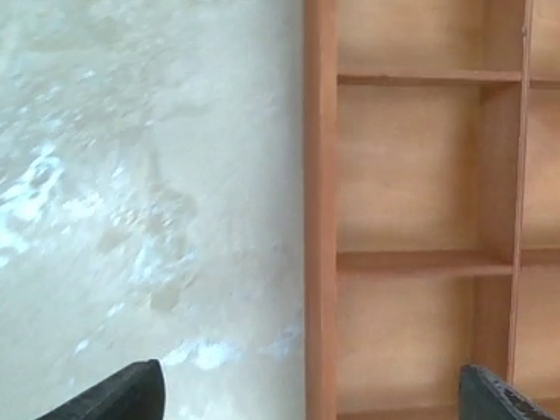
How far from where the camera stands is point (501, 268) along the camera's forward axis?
285mm

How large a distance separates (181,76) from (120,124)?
0.113 feet

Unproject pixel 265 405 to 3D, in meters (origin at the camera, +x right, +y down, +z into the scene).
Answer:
(-0.007, 0.099, 0.329)

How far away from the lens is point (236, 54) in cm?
30.9

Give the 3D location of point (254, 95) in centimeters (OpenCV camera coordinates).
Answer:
(-1.1, -5.2, 31.2)

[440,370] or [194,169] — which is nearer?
[194,169]

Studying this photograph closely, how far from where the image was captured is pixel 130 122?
0.307 m

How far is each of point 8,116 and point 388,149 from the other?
0.564ft

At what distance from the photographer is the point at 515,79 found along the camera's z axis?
27.7 centimetres

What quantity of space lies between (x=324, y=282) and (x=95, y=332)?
0.382 feet

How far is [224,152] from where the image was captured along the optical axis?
313mm

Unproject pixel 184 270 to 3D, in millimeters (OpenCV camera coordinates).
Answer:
(-44, 29, 317)

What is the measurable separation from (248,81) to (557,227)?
0.176m

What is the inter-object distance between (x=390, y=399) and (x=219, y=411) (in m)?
0.088

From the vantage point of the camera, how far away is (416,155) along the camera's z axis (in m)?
0.322

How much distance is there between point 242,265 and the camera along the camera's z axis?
0.320 m

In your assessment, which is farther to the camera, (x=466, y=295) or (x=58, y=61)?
(x=466, y=295)

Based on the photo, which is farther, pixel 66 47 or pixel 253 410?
pixel 253 410

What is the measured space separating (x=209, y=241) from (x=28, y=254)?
8.1 centimetres

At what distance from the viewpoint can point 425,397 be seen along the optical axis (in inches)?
13.25

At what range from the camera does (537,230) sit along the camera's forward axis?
1.096 ft
